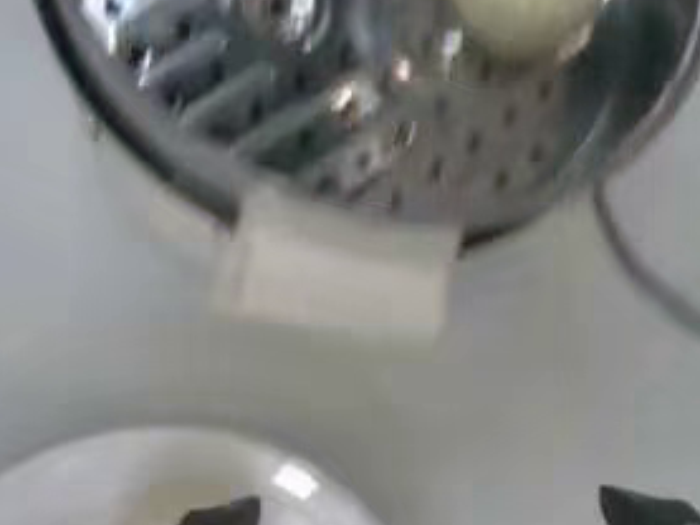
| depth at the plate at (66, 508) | 44.6 centimeters |
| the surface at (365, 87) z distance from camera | 38.5 centimeters |
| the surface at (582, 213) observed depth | 56.4 centimeters |
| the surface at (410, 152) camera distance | 38.5 centimeters |
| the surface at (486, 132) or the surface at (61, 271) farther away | the surface at (61, 271) |
